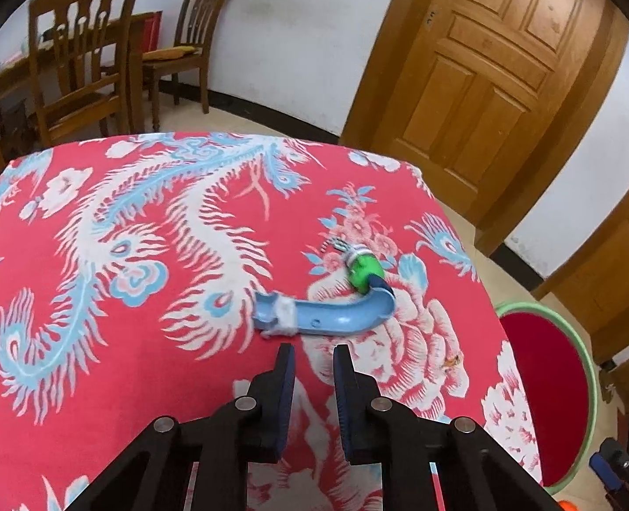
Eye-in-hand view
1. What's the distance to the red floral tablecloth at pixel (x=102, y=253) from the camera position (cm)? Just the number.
14.1
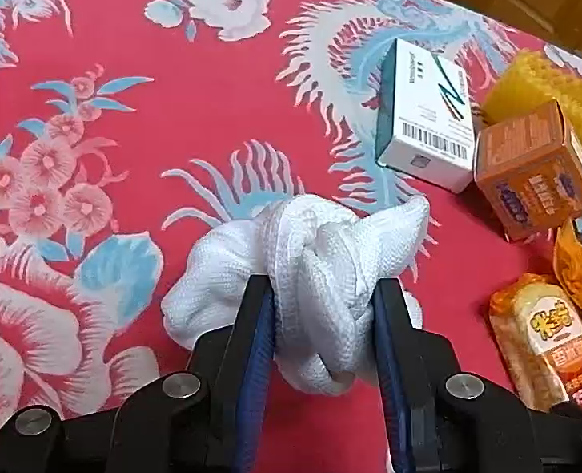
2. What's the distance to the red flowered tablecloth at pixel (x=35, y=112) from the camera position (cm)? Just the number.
18.9
